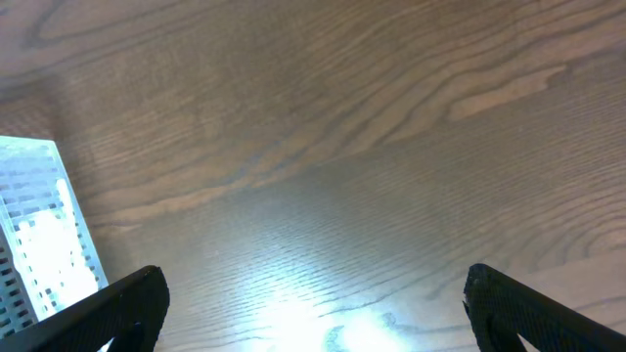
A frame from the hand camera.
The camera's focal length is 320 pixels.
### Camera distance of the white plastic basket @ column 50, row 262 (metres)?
0.318

